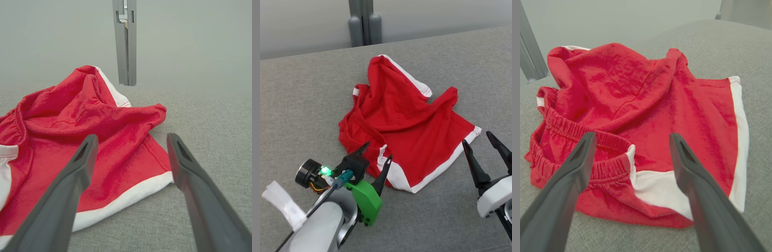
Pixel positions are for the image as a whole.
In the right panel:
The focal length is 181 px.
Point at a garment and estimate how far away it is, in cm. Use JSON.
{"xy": [627, 86], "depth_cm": 21.9}
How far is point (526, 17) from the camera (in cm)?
50.6
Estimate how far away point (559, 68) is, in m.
0.231
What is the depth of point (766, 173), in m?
0.174
